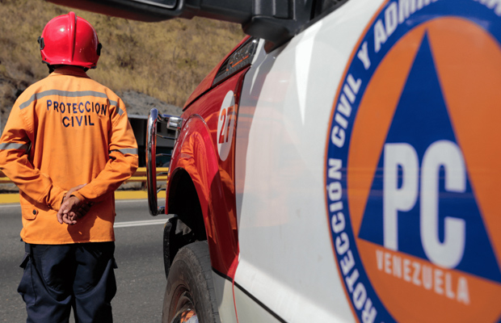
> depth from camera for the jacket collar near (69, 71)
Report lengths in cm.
303.1
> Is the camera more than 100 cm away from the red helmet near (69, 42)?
yes
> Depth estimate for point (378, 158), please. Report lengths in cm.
175.7
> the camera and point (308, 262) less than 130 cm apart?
no
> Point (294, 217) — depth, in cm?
198.1
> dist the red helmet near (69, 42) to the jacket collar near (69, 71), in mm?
129
